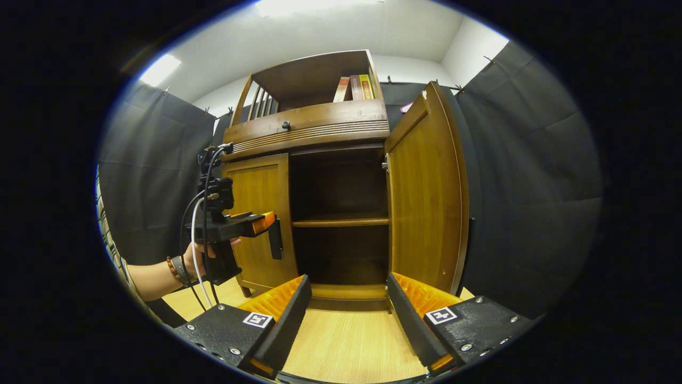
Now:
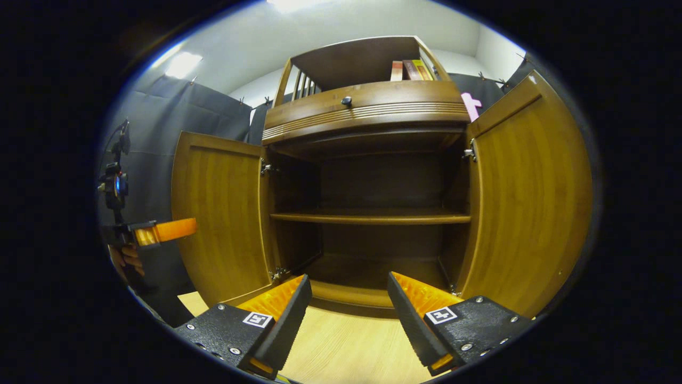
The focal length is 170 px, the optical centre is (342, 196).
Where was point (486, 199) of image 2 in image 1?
[396, 204]
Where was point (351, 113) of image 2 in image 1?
[290, 135]
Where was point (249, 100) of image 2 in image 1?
[213, 109]
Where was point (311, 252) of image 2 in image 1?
hidden
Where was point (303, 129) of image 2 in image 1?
[253, 149]
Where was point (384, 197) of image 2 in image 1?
[328, 203]
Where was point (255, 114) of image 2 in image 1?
[218, 125]
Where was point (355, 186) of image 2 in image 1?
[302, 194]
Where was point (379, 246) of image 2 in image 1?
[328, 247]
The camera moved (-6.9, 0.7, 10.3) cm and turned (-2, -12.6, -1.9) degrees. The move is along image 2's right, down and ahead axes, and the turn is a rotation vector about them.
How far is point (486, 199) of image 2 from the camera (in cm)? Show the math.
Match in image 1: (396, 204)
Lens distortion: too large to triangulate
Depth by eye ≈ 23.6 cm
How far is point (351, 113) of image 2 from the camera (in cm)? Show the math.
Match in image 1: (290, 135)
Lens distortion: too large to triangulate
Depth by eye ≈ 37.8 cm
